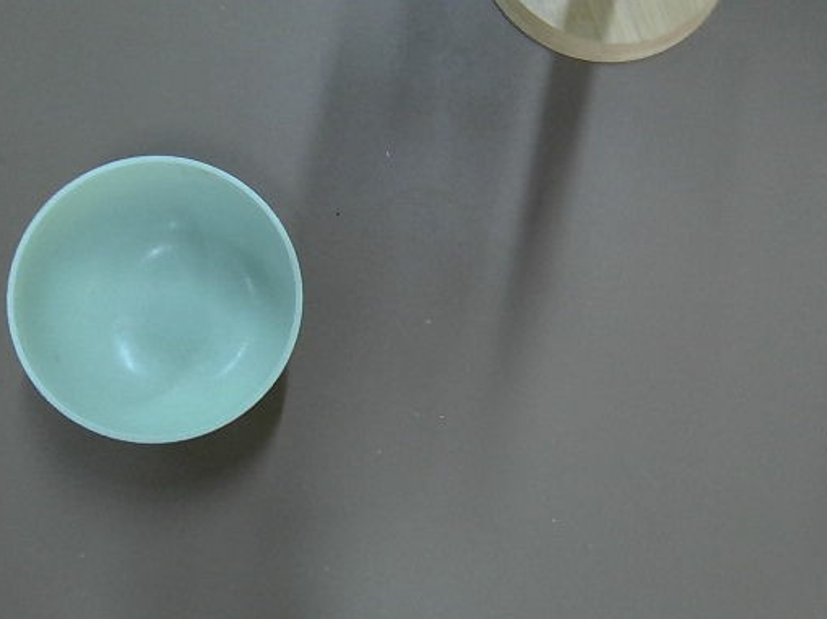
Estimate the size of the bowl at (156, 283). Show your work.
Physical size ~ 13.4 cm
Edges: (7, 299), (301, 299)
Size in pixels = 301 - 7 = 294 px
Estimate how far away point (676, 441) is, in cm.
41.2
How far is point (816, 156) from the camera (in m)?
0.429
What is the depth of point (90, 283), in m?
0.386
